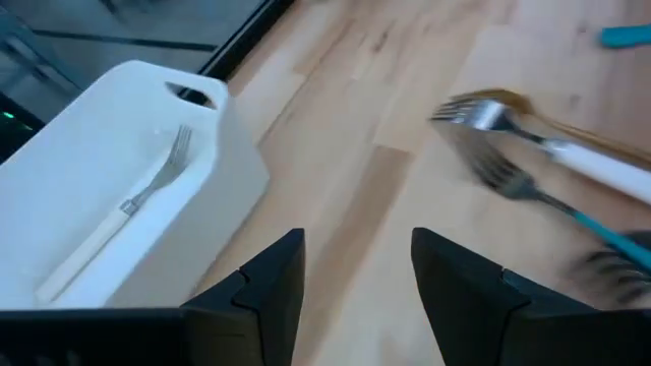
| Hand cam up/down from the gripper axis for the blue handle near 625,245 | down |
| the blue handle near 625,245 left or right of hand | right |
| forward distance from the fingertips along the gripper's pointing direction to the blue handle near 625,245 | 0.046 meters |
